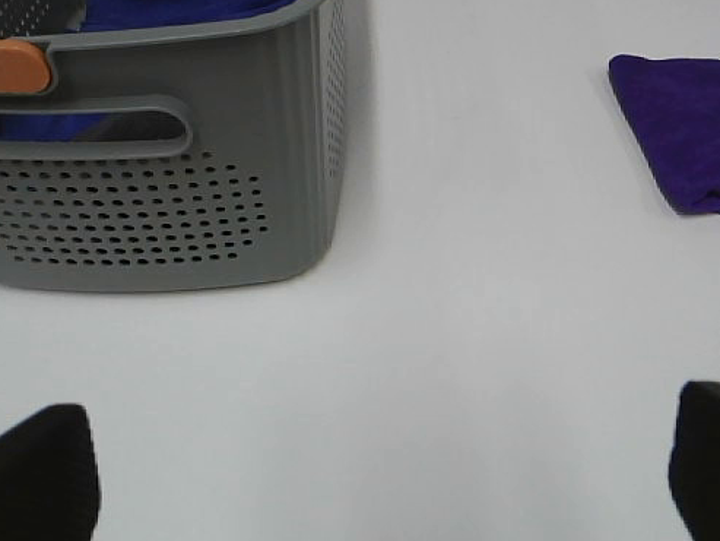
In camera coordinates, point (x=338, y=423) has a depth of 39.3 cm.
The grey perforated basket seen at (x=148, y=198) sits 37.9 cm from the camera.
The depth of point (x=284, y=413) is 39.8 cm.
